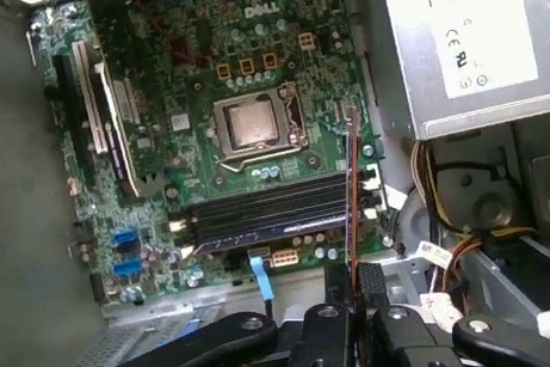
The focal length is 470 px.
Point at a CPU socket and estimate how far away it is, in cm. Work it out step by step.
Position in the image: (259, 122)
Endpoints: (218, 132), (301, 113)
Size in pixels = sqrt((301 - 218)^2 + (132 - 113)^2) = 85 px
Real size: about 6.6 cm
Depth = focal length * real size / size in pixels = 470 * 6.6 / 85 = 36.5 cm
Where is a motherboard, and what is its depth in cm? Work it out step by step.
Position in the image: (203, 102)
Endpoints: (61, 142), (364, 82)
Size in pixels = sqrt((364 - 61)^2 + (142 - 82)^2) = 309 px
Real size: about 24.4 cm
Depth = focal length * real size / size in pixels = 470 * 24.4 / 309 = 37.1 cm
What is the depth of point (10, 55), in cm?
34.2
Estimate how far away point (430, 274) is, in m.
0.362
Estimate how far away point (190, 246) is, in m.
0.354
